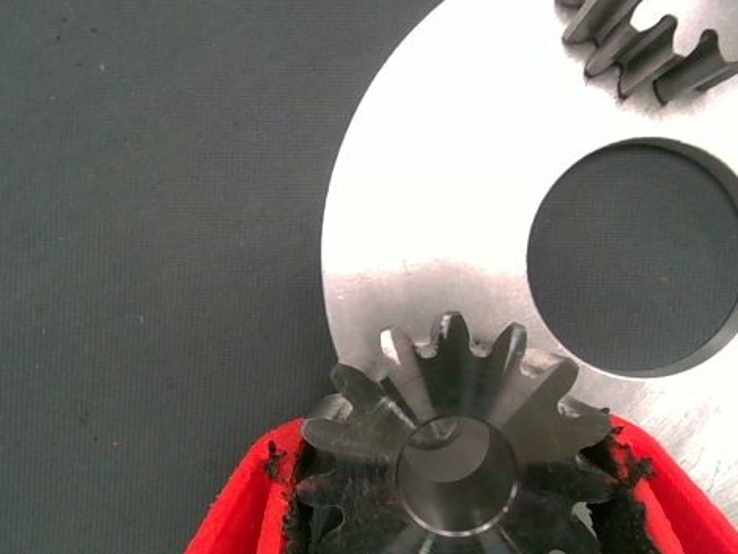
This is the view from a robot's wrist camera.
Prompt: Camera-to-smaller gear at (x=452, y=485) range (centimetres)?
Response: 8.3 centimeters

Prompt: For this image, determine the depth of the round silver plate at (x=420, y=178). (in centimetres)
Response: 12.4 centimeters

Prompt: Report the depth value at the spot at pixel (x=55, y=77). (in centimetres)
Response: 13.5 centimeters

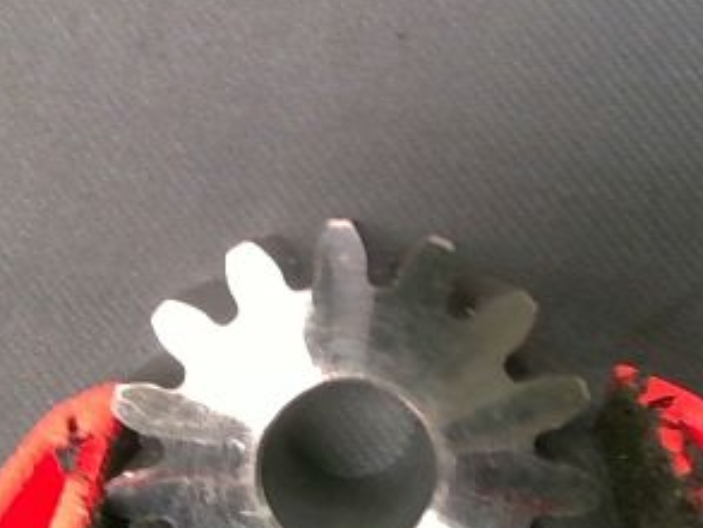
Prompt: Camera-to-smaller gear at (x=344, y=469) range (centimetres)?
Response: 9.2 centimeters

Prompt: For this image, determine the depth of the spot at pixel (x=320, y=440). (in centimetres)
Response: 9.2 centimeters

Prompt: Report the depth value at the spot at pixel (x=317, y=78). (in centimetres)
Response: 9.9 centimeters

